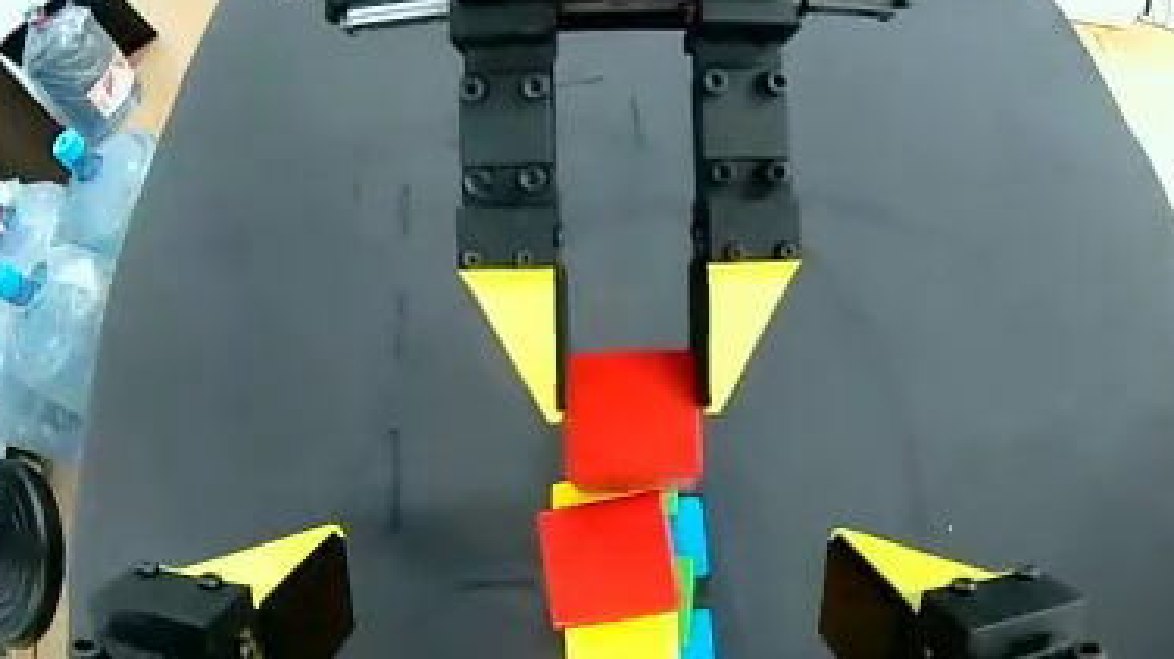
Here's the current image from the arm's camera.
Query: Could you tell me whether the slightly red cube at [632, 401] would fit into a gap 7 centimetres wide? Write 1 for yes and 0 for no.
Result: 1
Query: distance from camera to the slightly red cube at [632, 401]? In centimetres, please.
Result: Roughly 15 centimetres.
